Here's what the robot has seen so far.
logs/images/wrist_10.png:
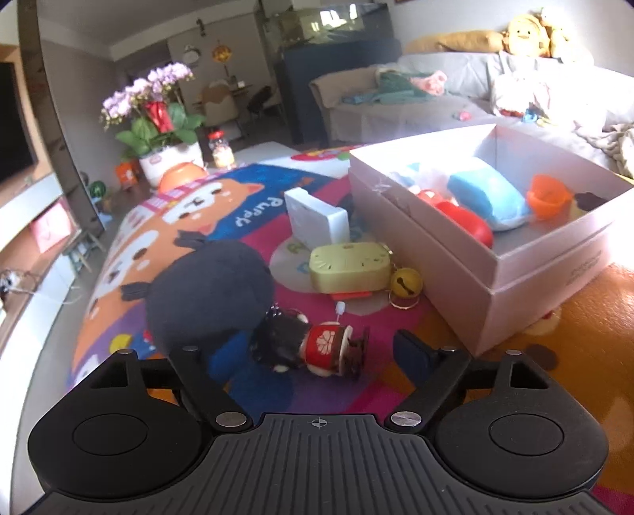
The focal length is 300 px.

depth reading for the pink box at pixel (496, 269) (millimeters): 110
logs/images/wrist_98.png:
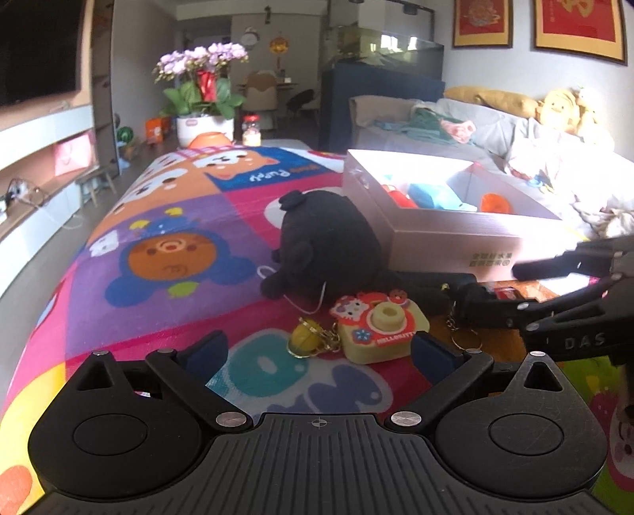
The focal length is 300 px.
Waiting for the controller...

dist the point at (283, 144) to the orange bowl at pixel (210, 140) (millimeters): 526
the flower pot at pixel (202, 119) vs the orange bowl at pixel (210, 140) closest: orange bowl
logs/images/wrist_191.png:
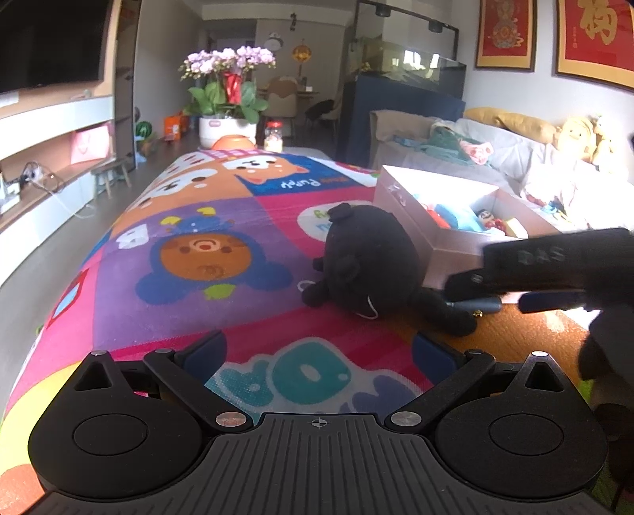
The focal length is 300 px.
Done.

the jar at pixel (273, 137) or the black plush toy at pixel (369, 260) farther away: jar
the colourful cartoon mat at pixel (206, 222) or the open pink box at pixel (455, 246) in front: open pink box
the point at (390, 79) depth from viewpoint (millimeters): 1953
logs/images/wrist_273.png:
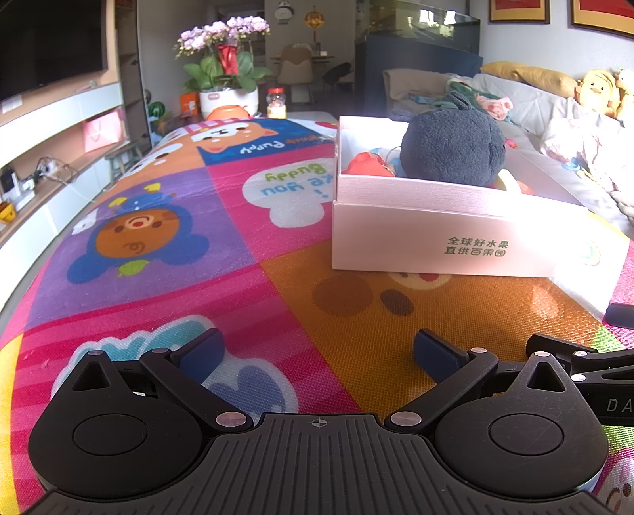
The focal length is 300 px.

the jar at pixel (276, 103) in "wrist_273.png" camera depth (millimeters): 1124
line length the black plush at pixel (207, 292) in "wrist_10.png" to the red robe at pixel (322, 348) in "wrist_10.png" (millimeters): 71
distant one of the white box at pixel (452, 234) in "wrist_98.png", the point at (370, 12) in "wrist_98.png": point at (370, 12) in "wrist_98.png"
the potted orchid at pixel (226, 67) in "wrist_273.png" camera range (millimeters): 974
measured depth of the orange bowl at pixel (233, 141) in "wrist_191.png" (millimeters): 822
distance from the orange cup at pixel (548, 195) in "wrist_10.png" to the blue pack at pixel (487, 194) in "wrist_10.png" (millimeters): 85
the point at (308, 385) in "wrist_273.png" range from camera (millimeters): 133
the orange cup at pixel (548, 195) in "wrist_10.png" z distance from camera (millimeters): 212
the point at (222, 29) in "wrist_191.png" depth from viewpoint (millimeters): 4120
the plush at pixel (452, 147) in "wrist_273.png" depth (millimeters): 183
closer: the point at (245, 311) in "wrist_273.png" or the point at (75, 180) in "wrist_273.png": point at (245, 311) in "wrist_273.png"
